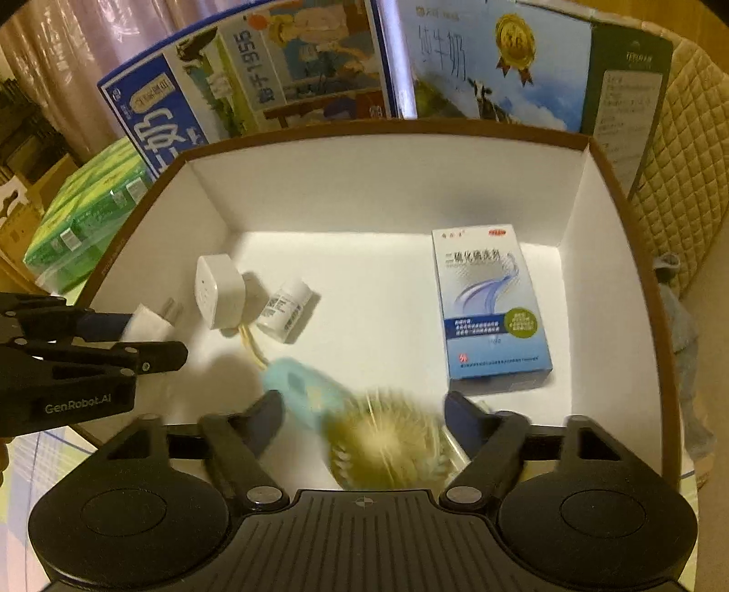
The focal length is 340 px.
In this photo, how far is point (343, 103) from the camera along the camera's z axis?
0.850 feet

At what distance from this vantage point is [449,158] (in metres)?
0.223

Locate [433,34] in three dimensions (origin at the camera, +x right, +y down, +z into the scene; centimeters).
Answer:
(7.3, -29.1, 25.8)

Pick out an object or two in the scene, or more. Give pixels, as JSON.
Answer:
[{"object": "hairbrush", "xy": [387, 441]}, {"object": "quilted beige cover", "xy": [684, 191]}]

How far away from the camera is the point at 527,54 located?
17.2 cm

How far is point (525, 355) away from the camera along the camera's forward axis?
18.7 cm

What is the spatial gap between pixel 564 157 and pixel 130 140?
41.2 centimetres

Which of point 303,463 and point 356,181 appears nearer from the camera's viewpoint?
point 303,463

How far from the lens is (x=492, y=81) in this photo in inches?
9.01

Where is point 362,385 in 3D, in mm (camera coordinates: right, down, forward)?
(0, 50, 241)

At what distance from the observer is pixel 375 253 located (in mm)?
302

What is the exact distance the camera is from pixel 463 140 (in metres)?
0.207

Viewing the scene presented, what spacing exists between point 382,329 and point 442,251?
2.94 inches

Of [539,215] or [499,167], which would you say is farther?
[539,215]

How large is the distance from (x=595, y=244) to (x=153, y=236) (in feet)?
1.116

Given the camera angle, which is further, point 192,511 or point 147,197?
point 147,197

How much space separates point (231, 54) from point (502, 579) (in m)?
0.340

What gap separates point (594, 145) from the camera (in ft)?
0.553
